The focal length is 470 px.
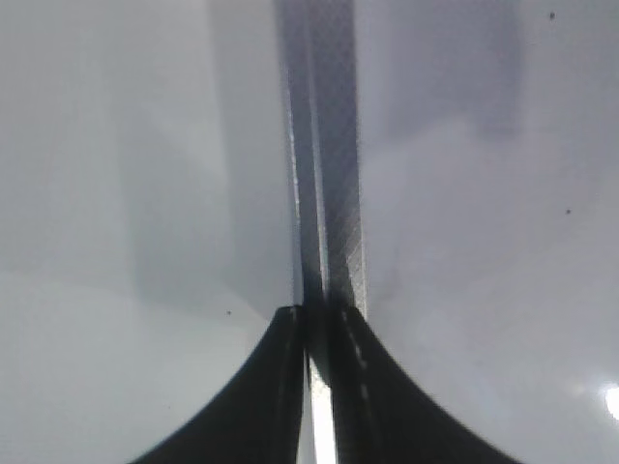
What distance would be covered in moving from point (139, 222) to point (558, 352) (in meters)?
0.12

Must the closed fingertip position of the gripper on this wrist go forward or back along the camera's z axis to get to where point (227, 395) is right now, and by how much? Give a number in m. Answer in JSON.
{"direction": "back", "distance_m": 0.041}

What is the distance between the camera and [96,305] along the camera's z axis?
0.434 ft

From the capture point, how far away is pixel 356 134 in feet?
0.37

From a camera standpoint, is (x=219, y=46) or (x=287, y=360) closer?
(x=287, y=360)

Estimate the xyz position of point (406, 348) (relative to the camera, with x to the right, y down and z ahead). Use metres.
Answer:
(0.028, 0.038, 0.138)

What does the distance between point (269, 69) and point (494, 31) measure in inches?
2.14

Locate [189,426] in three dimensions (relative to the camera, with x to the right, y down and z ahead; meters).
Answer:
(-0.017, 0.031, 0.070)

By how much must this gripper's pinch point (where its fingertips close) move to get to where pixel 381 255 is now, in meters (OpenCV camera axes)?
(0.017, -0.025, 0.008)

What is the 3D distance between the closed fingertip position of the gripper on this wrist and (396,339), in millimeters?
28

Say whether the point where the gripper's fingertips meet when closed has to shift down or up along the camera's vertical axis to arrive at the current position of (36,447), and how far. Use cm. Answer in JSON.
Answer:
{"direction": "down", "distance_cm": 3.2}

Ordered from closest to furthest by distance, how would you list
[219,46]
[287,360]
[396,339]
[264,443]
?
[264,443] < [287,360] < [219,46] < [396,339]

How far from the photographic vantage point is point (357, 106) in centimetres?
11.2

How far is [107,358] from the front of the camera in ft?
0.45

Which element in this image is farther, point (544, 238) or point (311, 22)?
point (544, 238)

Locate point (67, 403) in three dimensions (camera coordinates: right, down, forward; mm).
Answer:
(-69, 54, 137)

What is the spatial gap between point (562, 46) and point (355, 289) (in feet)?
0.27

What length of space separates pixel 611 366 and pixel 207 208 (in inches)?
4.84

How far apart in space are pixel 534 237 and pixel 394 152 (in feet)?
0.16

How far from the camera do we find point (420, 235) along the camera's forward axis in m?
0.13

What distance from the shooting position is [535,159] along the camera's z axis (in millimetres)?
128

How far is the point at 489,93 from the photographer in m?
0.12

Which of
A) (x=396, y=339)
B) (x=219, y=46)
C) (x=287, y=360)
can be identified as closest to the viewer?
(x=287, y=360)

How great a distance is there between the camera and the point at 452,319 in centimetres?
13.7

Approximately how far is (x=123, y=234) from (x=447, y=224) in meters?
0.09

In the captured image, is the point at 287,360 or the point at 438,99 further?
the point at 438,99

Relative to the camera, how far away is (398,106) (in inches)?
4.59
